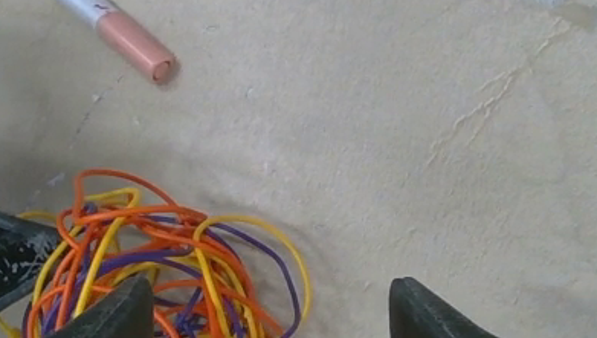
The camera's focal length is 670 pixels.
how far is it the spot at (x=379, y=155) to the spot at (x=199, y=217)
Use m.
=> 0.066 m
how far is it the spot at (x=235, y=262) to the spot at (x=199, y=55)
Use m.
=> 0.085 m
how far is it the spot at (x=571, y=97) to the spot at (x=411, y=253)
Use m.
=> 0.072 m
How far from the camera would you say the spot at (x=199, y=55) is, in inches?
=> 10.0 in
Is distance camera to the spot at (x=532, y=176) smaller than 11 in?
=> yes
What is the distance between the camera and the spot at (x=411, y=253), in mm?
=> 228 mm
